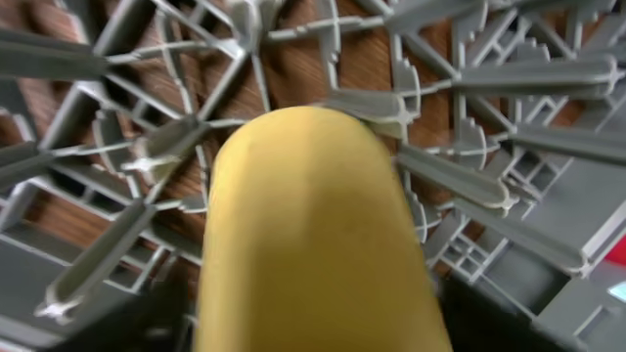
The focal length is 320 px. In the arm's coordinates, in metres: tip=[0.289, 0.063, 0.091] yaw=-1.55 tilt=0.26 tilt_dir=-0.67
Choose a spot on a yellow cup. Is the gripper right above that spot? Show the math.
Yellow cup: pixel (313, 225)
Spot straight below the gripper: (285, 194)
Error right in the image: about -0.001 m
Error up in the image: about 0.026 m (measured in the arm's xy plane; from this camera angle, the point appears below the landing spot)
Image right, in the arm's axes = (cos(yaw), sin(yaw)) = (cos(-1.55), sin(-1.55)) = (0.021, -1.000)
Image up, in the arm's axes = (-sin(yaw), cos(yaw)) = (1.000, 0.021)
Move = error right * image right + error up * image up = -0.001 * (0.021, -1.000) + 0.026 * (1.000, 0.021) = (0.026, 0.002) m
New position = tip + move = (0.289, 0.063) + (0.026, 0.002) = (0.315, 0.065) m
Distance to move = sqrt(0.026^2 + 0.002^2) = 0.026 m
Lined up (within 0.02 m)? 0.026 >= 0.02, so no
